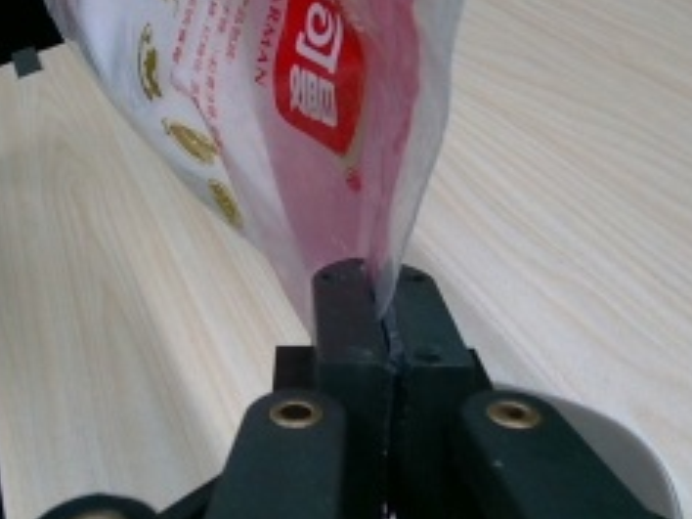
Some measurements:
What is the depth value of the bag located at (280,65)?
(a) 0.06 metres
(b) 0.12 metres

(b)

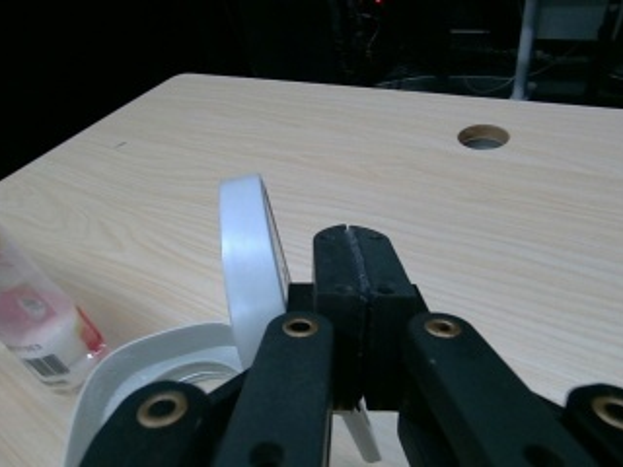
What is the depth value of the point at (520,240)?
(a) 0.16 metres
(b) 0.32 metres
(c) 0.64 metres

(b)

